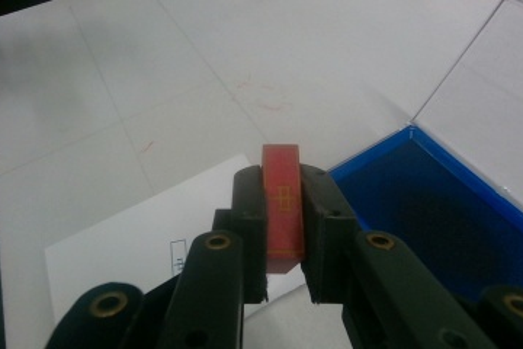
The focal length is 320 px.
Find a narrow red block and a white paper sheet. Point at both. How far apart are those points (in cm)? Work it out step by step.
Narrow red block: pixel (279, 154), depth: about 10.1 cm
White paper sheet: pixel (130, 250), depth: about 20.1 cm
Offset in the image plane: about 10.2 cm
Depth offset = 20.1 - 10.1 = 10.0 cm
Straight-line distance = sqrt(offset in the image plane^2 + depth offset^2) = sqrt(10.2^2 + 10.0^2) = 14.3 cm
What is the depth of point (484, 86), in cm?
24.7
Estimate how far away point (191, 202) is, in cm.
21.6
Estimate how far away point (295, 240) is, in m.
0.09
